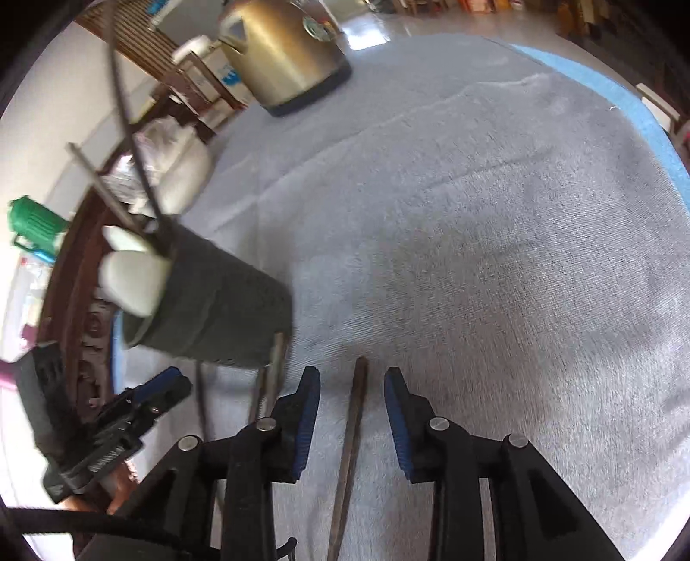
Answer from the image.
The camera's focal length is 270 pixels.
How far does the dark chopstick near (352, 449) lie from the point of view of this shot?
140 mm
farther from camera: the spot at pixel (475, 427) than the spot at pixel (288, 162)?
no
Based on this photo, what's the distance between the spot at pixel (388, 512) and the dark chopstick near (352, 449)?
47 mm
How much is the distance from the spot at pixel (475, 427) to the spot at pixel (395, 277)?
99 mm
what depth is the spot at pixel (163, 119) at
291 mm
